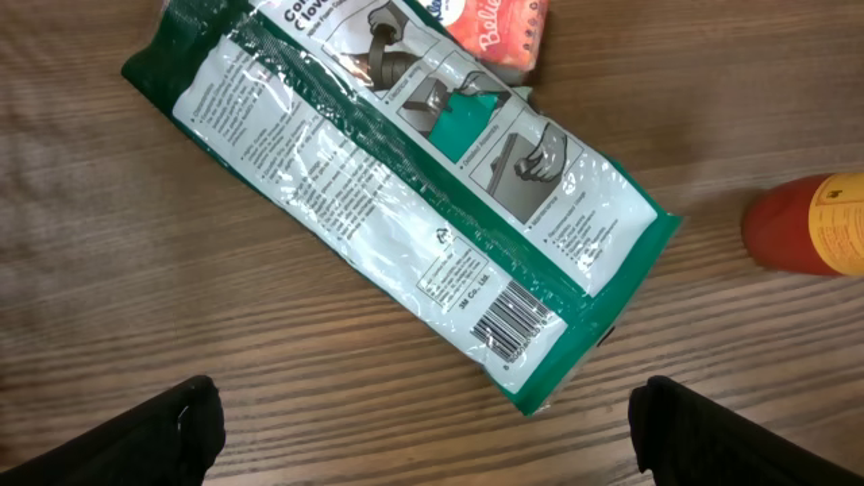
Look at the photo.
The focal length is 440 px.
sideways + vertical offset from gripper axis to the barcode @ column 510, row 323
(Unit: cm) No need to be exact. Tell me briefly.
Move the gripper 4 cm right and 7 cm down.
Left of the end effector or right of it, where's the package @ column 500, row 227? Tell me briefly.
The package @ column 500, row 227 lies to the gripper's right.
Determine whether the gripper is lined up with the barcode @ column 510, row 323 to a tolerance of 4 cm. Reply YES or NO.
NO
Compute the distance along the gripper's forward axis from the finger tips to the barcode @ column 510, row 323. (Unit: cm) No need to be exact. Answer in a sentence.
The barcode @ column 510, row 323 lies ahead of the gripper tips, along the gripper axis, by 12 cm.
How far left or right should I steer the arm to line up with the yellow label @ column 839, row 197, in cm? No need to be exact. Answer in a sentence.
The sideways correction needed to align the end effector with the yellow label @ column 839, row 197 is 22 cm right.
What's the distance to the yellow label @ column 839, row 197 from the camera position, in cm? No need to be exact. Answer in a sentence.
The z-distance from the camera to the yellow label @ column 839, row 197 is 23 cm.
